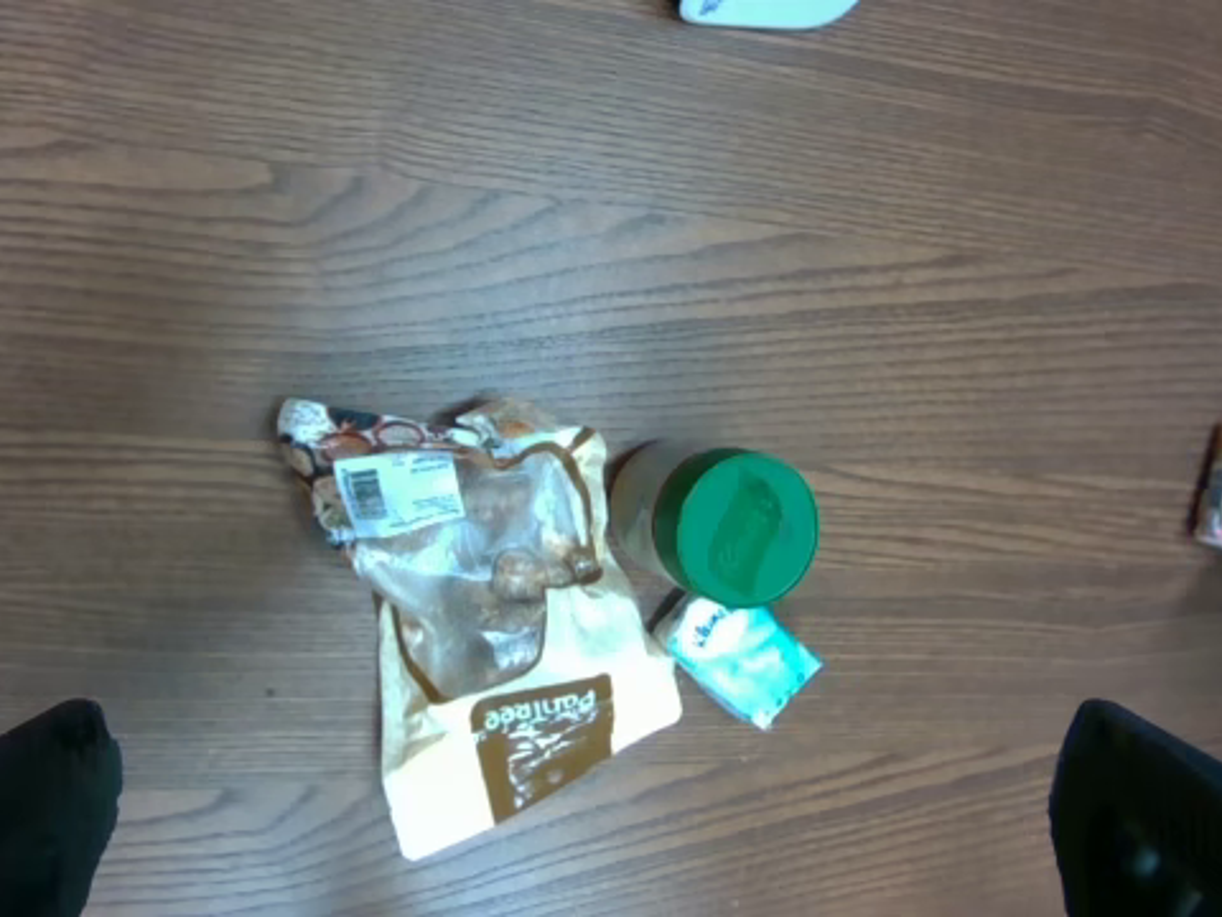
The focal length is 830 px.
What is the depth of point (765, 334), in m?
0.43
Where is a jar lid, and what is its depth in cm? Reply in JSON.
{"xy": [734, 508], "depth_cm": 34.1}
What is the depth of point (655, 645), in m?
0.41
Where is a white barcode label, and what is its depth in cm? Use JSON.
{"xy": [400, 487], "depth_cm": 34.6}
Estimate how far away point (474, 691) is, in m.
0.37
